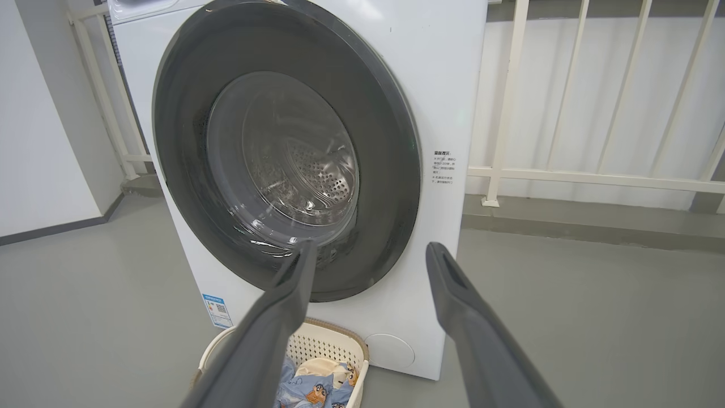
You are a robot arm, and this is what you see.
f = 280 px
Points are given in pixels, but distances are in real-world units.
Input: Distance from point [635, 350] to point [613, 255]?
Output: roughly 0.463 m
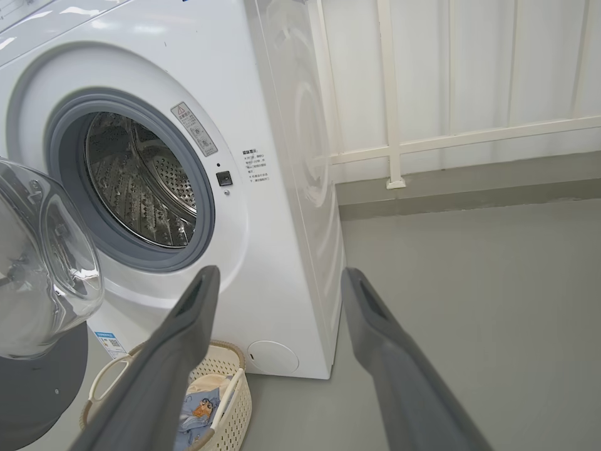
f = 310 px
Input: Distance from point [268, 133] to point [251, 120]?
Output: roughly 0.026 m
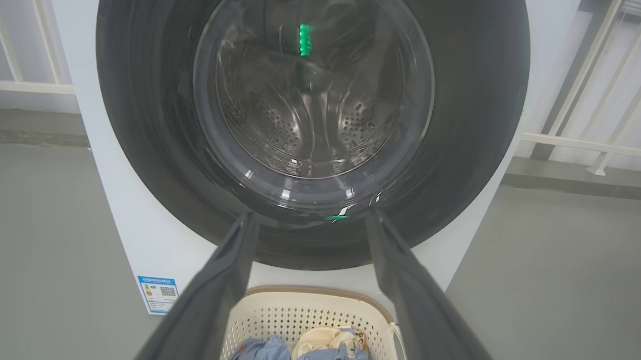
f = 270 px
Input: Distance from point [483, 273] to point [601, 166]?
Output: roughly 1.009 m
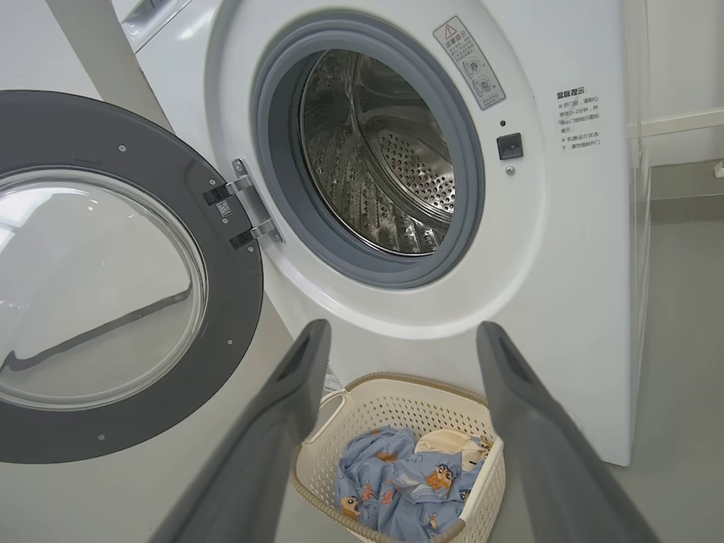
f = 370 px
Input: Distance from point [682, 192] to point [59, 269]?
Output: roughly 1.244 m
